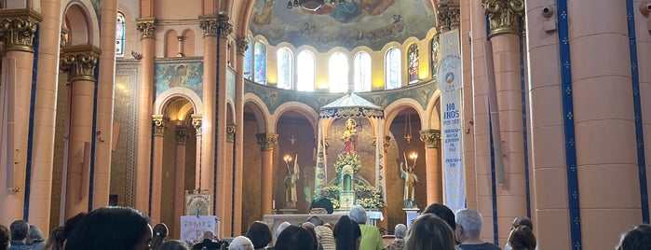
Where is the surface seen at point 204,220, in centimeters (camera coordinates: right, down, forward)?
(-347, 274, 1823)

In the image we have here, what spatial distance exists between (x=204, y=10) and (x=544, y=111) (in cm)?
1853

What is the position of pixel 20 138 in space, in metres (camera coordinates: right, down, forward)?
(-5.68, 0.25, 11.86)

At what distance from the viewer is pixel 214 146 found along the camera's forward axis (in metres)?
22.7

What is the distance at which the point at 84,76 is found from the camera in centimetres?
1476

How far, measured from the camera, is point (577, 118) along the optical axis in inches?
246

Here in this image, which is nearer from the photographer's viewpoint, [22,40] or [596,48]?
[596,48]

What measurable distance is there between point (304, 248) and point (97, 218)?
1.90 meters

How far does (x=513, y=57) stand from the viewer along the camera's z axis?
1089 cm

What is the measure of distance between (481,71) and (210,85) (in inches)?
507

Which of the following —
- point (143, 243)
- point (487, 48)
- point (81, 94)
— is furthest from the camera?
point (81, 94)

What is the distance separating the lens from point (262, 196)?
30359 mm

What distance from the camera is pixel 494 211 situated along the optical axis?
10.7 metres

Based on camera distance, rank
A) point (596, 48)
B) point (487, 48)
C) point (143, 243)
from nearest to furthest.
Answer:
point (143, 243) → point (596, 48) → point (487, 48)

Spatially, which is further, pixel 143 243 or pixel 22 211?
pixel 22 211

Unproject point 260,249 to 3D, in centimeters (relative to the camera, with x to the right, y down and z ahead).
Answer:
(-64, 122, 623)

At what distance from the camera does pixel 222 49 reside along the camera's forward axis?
75.6 ft

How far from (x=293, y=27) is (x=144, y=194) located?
1313 centimetres

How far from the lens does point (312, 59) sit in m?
32.9

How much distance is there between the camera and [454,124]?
13.7 meters

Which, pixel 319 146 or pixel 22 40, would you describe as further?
pixel 319 146

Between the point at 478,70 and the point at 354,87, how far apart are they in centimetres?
2080

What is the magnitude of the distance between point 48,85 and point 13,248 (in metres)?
6.78
